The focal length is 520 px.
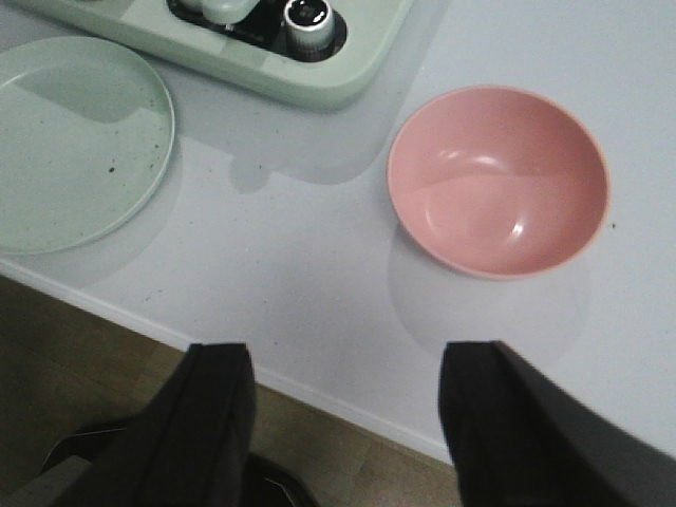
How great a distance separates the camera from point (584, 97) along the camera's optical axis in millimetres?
407

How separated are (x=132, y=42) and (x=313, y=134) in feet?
0.490

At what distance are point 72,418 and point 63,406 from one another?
33mm

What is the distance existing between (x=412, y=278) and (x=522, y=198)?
0.095 meters

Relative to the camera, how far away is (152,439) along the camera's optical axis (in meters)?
0.081

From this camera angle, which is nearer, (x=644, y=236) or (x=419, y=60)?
(x=644, y=236)

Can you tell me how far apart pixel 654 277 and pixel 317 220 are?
232mm

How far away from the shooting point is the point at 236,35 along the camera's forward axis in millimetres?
360

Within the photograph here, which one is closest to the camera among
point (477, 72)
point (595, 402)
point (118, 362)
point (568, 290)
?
point (595, 402)

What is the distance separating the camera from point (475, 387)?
95mm

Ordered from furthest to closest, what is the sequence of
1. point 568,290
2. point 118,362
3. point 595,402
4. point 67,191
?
point 118,362
point 67,191
point 568,290
point 595,402

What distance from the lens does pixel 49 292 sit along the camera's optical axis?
1.187 ft

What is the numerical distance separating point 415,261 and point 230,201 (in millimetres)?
141

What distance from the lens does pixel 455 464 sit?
98 millimetres

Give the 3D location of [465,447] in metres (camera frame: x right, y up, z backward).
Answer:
(0.023, -0.036, -0.091)

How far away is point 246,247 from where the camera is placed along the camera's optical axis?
14.50 inches

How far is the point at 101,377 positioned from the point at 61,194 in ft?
2.727

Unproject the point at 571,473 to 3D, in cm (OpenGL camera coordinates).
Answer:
(3.2, -3.2, -7.2)

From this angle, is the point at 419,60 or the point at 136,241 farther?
the point at 419,60

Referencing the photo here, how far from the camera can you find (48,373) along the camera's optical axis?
1102 millimetres

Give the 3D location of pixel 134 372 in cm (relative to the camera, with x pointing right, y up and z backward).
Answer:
(-41.8, -27.4, -109.4)

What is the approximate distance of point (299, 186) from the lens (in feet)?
1.264

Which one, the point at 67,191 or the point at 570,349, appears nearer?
the point at 570,349
